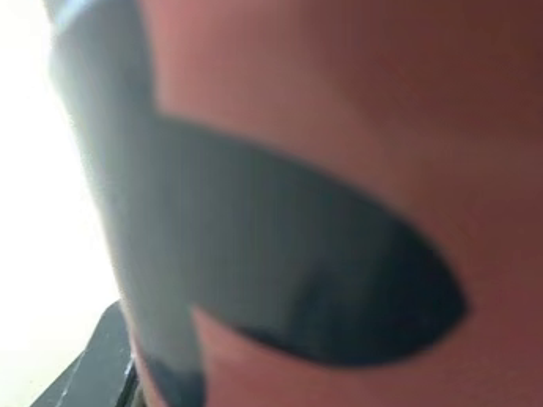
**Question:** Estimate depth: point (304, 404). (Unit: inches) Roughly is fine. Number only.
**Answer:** 2

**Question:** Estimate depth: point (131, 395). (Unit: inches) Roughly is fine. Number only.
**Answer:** 3

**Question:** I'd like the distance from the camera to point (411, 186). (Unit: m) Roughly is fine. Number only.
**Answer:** 0.04

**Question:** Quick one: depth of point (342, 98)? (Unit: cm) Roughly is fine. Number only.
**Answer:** 4

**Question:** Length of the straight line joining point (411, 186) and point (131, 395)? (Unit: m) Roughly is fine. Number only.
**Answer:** 0.04

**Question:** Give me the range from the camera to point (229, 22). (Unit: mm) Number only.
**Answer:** 42

